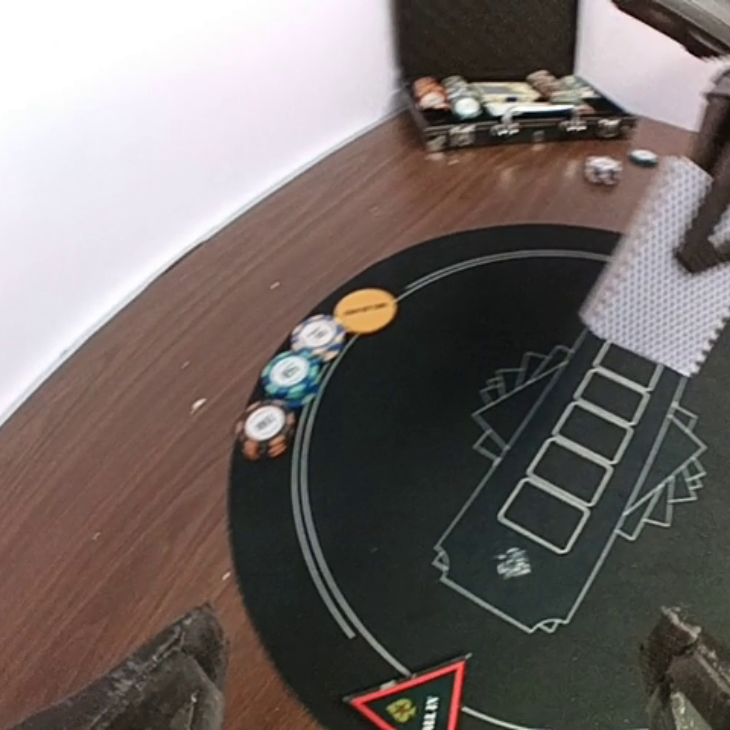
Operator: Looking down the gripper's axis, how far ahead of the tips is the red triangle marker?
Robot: About 7.3 centimeters
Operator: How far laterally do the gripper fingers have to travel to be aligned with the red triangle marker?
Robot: 0.5 centimeters to the left
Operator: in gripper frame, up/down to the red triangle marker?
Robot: 14.9 centimeters down
